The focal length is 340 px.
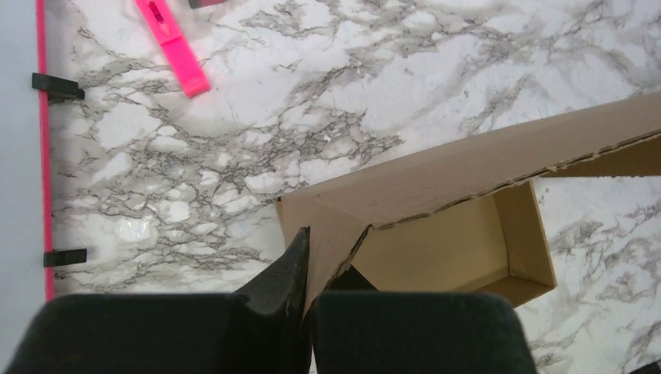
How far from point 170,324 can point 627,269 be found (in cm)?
60.9

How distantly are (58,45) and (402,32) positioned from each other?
35.6cm

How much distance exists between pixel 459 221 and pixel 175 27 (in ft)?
1.20

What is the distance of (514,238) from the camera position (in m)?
0.39

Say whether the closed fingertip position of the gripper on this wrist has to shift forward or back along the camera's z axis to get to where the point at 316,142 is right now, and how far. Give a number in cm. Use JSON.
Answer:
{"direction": "forward", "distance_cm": 22.1}

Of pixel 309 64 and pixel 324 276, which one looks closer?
pixel 324 276

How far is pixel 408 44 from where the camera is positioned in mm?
398

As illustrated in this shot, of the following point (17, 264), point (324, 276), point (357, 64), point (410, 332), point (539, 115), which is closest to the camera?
point (410, 332)

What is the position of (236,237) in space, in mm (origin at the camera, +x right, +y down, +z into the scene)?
(-100, 48, 349)

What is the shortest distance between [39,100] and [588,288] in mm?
649

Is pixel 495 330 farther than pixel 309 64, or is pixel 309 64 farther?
pixel 309 64

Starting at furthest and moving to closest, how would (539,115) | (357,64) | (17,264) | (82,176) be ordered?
(539,115) → (357,64) → (82,176) → (17,264)

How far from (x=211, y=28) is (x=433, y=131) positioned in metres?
0.27

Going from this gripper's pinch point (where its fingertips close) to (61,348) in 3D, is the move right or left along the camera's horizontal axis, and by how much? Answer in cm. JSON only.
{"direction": "left", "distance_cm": 1.8}

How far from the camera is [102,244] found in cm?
32.1

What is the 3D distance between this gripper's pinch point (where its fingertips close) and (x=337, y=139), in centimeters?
23.9

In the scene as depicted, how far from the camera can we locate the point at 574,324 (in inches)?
17.31

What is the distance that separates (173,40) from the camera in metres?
0.33

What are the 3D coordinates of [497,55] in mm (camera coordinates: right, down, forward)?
(208, -172, 425)

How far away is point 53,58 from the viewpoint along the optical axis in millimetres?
317

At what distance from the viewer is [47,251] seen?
0.945ft

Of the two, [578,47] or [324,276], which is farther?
[578,47]

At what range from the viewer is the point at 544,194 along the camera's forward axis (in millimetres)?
435

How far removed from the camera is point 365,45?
0.39 m

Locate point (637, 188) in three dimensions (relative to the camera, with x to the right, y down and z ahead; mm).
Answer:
(427, -3, 470)

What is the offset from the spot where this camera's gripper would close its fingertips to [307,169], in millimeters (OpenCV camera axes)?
(-21, -42, 218)

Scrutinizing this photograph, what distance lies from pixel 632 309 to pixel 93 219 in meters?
0.67
